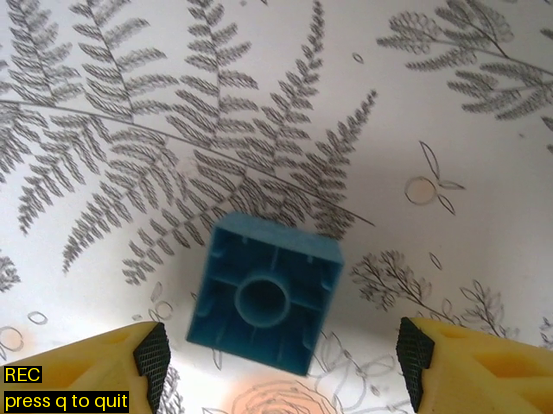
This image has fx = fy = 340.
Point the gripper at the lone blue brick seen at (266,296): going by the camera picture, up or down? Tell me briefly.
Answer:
Up, as the camera sees it.
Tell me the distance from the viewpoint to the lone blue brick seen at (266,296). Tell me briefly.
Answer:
Estimated at 91 millimetres.
